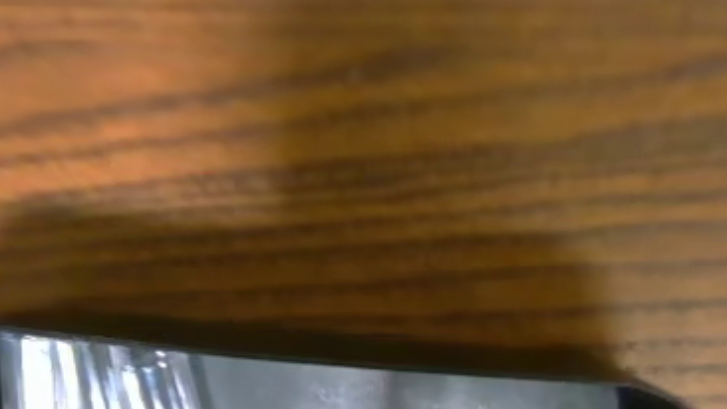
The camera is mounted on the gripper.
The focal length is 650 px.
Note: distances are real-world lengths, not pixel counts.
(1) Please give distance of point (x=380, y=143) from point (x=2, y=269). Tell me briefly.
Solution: Straight line: 0.115 m.
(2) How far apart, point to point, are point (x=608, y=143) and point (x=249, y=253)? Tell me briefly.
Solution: ~0.096 m
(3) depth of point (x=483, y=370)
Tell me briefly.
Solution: About 0.161 m.
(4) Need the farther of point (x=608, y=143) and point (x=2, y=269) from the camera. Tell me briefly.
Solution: Looks like point (x=2, y=269).
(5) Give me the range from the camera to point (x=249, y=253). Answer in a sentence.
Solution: Its depth is about 0.174 m.
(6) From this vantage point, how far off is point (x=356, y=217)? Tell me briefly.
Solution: Around 0.170 m.
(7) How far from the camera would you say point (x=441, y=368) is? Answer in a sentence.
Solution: I'd say 0.164 m.
